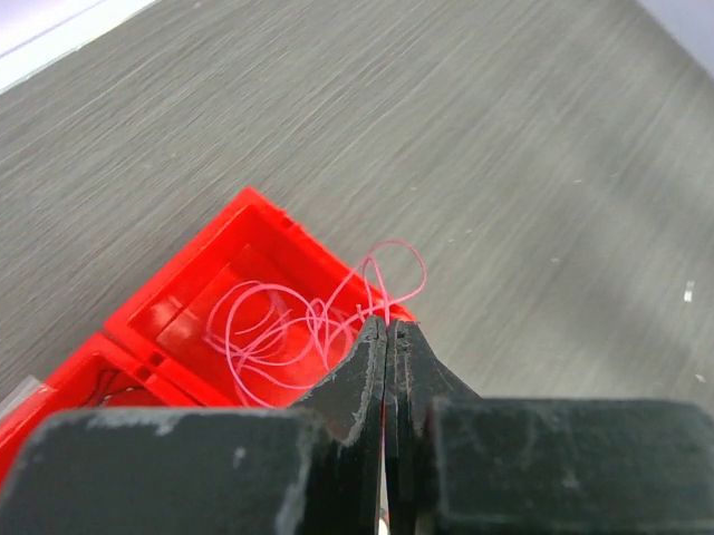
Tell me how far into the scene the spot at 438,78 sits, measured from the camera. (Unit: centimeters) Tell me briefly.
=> The spot at 438,78 is at a depth of 47.1 cm.
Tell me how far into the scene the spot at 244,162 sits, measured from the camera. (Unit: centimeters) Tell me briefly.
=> The spot at 244,162 is at a depth of 40.6 cm.
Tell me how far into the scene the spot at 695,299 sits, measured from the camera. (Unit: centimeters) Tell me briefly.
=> The spot at 695,299 is at a depth of 47.4 cm.
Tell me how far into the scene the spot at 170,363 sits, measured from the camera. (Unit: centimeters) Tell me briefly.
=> The spot at 170,363 is at a depth of 28.1 cm.
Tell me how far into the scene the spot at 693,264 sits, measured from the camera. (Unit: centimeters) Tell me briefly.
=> The spot at 693,264 is at a depth of 48.5 cm.
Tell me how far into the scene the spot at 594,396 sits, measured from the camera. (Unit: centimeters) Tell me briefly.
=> The spot at 594,396 is at a depth of 42.0 cm.
